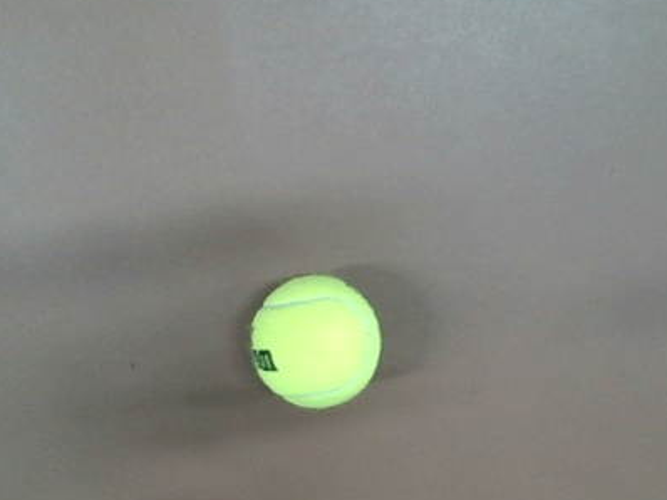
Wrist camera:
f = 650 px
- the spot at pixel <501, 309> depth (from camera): 36.1 cm
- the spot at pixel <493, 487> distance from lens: 38.3 cm
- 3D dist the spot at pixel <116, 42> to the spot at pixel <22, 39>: 4.8 cm
